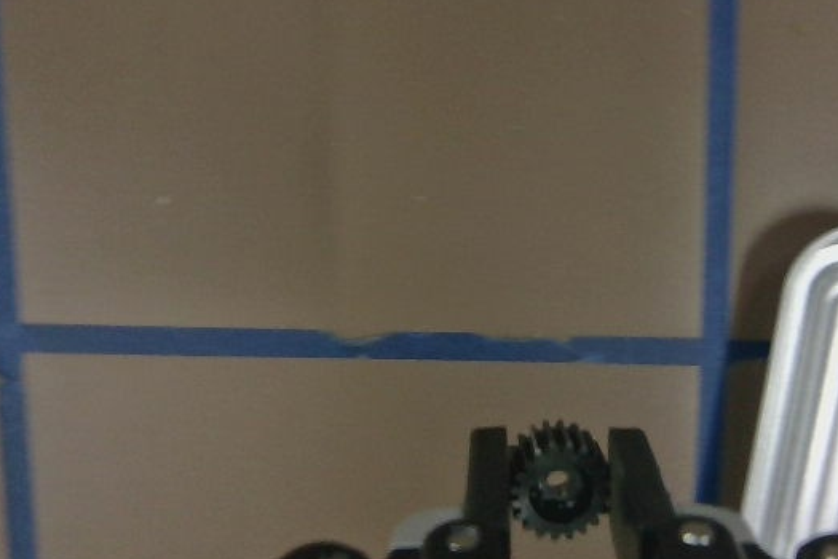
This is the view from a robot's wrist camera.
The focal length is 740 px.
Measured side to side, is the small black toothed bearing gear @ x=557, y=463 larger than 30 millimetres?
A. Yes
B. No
B
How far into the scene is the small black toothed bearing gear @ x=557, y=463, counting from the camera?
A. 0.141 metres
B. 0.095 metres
A
